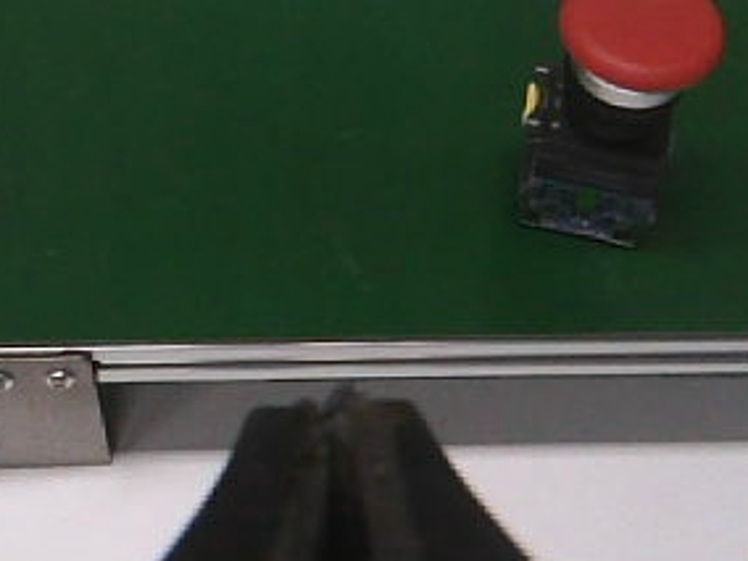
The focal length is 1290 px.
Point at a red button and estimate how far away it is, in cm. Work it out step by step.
Position in the image: (641, 27)
Edges: (562, 27), (722, 27)
Apparent span = 722 - 562 = 160 px
True span ≈ 3.8 cm
Depth = focal length * true span / apparent span = 1290 * 3.8 / 160 = 30.6 cm
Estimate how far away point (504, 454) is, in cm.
39.3
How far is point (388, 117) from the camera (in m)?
0.38
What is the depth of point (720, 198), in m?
0.36
